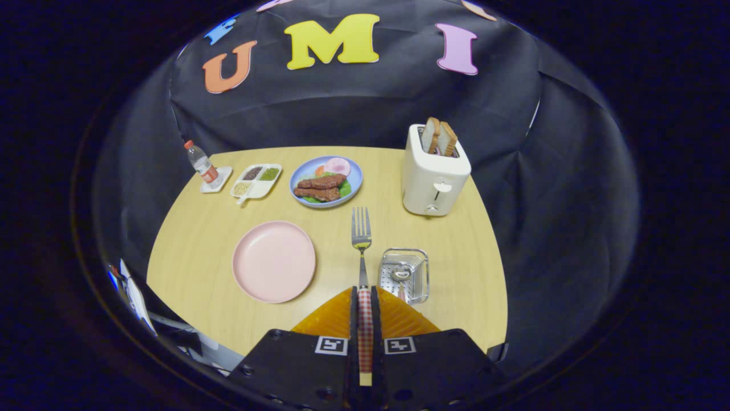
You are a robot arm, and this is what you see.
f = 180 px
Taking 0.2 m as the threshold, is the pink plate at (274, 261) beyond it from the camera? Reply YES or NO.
YES.
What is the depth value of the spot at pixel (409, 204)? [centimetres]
Around 43.3 cm.
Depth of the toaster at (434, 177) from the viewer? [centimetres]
Around 34.0 cm.
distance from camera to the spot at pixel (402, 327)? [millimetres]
Around 79 mm.
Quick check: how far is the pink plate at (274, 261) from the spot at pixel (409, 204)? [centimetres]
Around 34.6 cm.
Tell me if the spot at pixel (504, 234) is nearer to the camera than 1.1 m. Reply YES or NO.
YES.
